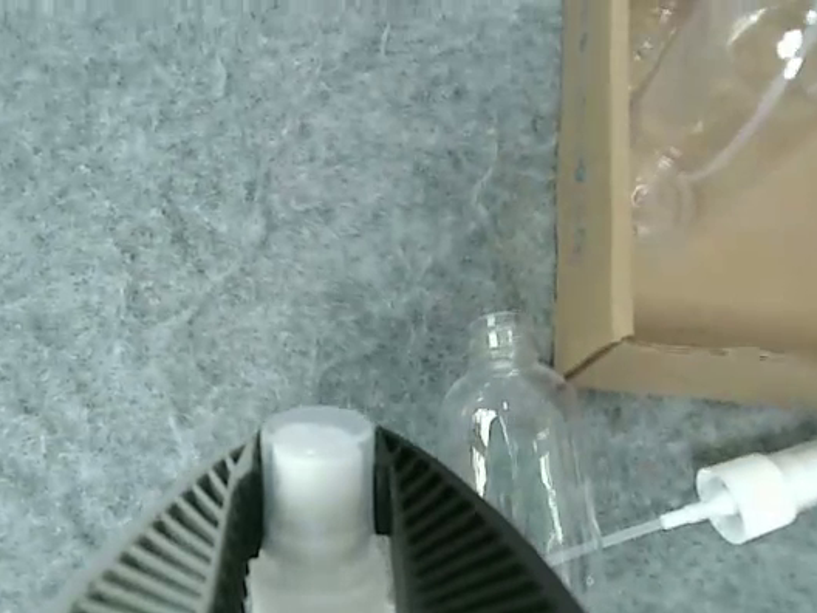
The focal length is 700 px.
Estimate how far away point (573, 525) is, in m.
0.218
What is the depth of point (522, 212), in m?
0.260
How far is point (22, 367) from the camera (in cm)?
24.6
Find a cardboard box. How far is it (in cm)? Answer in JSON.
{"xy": [743, 316], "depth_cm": 24.9}
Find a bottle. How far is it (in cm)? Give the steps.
Pixel: (509, 426)
Edge pixels: (439, 449), (577, 424)
Apparent size = sqrt((577 - 439)**2 + (449 - 424)**2) = 140 px
True size ~ 4.6 cm
Depth = focal length * true size / apparent size = 700 * 4.6 / 140 = 23.0 cm
